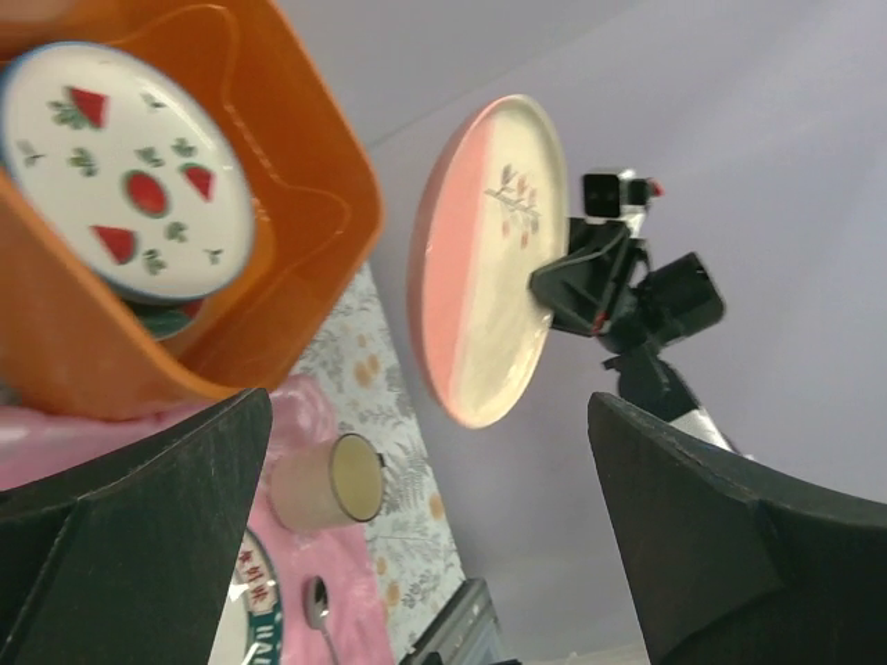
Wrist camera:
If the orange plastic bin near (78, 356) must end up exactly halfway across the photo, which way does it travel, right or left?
Right.

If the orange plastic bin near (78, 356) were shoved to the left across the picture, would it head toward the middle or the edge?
The edge.

